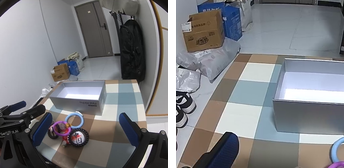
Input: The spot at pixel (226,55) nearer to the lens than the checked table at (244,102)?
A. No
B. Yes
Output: A
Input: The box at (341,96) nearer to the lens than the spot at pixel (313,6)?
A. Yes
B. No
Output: A
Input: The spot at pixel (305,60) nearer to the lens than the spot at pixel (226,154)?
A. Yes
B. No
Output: B
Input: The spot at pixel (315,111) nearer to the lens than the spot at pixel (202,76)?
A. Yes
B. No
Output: A
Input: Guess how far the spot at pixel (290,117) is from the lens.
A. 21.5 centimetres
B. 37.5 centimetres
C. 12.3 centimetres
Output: A
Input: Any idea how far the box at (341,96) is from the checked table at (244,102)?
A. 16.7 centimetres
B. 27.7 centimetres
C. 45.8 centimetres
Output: A
